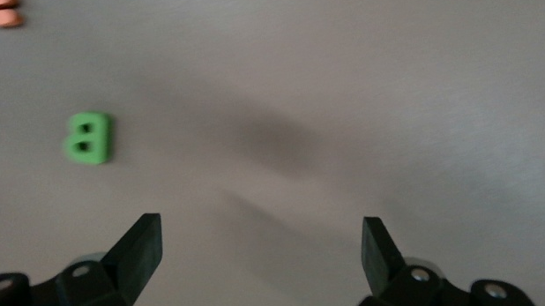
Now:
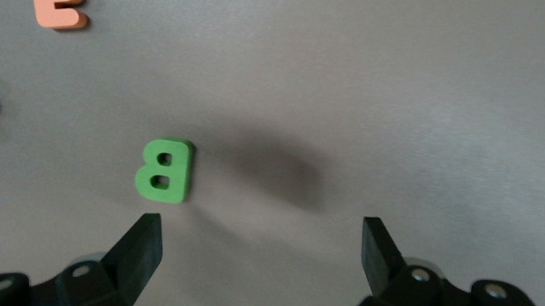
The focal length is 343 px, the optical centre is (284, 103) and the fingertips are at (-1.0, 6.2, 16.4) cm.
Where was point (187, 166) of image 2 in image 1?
[106, 135]
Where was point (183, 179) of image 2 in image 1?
[104, 145]
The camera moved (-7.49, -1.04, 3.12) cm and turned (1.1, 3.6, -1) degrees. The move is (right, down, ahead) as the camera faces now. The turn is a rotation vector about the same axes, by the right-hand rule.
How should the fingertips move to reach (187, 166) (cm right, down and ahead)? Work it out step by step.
In image 1: (106, 135)
Lens distortion: small
With the camera's turn undone = (106, 135) rotated by (-1.1, -3.6, 1) degrees = (77, 140)
Disparity in x = 77 - 187 = -110 px
Pixels from centre = 77 - 284 = -207 px
Depth = (focal length × move right - pixels from centre × move ahead) / disparity = (343 × (-7.49) - (-207) × 3.12) / (-110) = (-2569.07 - (-645.84)) / (-110) = -1923.23 / (-110) = 17.5 cm
Right of the camera = (x - centre x) × depth / focal length = (187 - 284) × 17.5 / 343 = -4.9 cm
Down from the camera = (y - centre y) × depth / focal length = (166 - 103) × 17.5 / 343 = 3.2 cm
From the fingertips = (right, down, depth) - fingertips = (-4.9, 3.2, 17.5) - (-1.0, 6.2, 16.4) = (-3.9, -3.0, 1.1) cm
Would closing now pinch that exact spot? no
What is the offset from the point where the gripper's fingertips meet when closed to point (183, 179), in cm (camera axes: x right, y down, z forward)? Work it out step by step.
In image 1: (104, 145)
Lens distortion: small
With the camera's turn undone = (104, 145) rotated by (-1.1, -3.6, 1) degrees = (74, 150)
Disparity in x = 74 - 183 = -109 px
Pixels from centre = 74 - 284 = -210 px
Depth = (focal length × move right - pixels from centre × move ahead) / disparity = (343 × (-7.49) - (-210) × 3.12) / (-109) = (-2569.07 - (-655.2)) / (-109) = -1913.87 / (-109) = 17.6 cm
Right of the camera = (x - centre x) × depth / focal length = (183 - 284) × 17.6 / 343 = -5.2 cm
Down from the camera = (y - centre y) × depth / focal length = (179 - 103) × 17.6 / 343 = 3.9 cm
From the fingertips = (right, down, depth) - fingertips = (-5.2, 3.9, 17.6) - (-1.0, 6.2, 16.4) = (-4.2, -2.3, 1.2) cm
Would closing now pinch that exact spot? no
